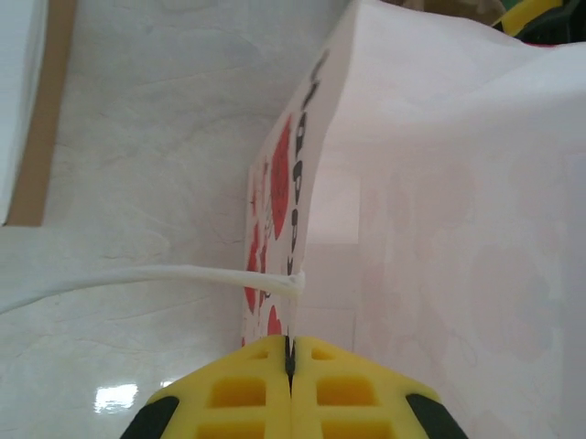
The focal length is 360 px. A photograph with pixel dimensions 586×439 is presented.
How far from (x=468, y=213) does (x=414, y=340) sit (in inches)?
2.53

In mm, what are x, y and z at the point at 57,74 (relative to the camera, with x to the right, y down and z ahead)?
(-184, -117, 284)

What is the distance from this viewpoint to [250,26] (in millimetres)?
348

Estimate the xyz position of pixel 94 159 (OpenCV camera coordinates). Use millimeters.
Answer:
(-166, -52, 306)

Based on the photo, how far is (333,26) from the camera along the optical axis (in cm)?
37.2

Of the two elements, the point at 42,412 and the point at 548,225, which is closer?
the point at 548,225

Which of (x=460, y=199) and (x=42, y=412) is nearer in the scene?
(x=460, y=199)

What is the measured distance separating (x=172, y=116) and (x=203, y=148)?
39 mm

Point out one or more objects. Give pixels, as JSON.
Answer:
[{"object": "white cord handle", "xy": [137, 277]}]

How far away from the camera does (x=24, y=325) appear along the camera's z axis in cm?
28.8

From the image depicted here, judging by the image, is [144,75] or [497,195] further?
[144,75]

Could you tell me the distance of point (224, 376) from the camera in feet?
0.23

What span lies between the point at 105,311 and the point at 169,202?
0.11 m

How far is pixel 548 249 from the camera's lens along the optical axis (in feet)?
0.50

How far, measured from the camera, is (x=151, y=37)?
0.32 metres

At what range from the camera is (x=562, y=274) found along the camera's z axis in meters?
0.15

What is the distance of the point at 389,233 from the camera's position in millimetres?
166

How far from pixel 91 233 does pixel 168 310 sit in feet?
0.31
